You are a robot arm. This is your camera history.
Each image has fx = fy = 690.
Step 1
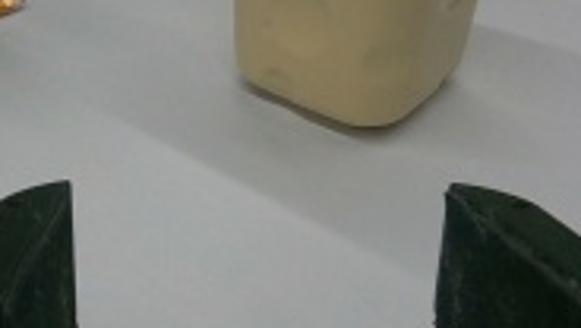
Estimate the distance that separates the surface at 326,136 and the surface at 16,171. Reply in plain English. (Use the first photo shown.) A string stretched from the surface at 326,136 to the surface at 16,171 would measure 4.8 in.
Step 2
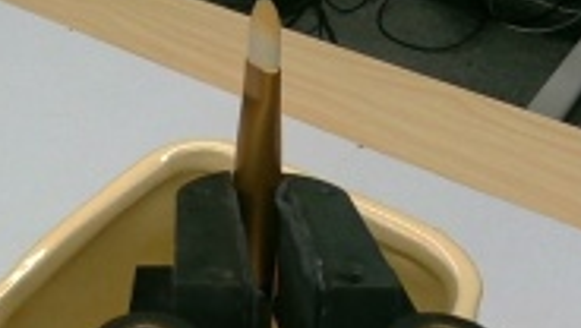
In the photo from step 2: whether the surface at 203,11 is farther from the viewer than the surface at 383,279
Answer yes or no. Yes
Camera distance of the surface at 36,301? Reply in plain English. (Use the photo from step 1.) The surface at 36,301 appears at a camera distance of 2.9 in.
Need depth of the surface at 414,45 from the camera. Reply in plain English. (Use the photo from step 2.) The distance between the lens and the surface at 414,45 is 62.8 in.
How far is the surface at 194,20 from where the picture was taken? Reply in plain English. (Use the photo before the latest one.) In camera coordinates, the surface at 194,20 has a depth of 14.1 in.
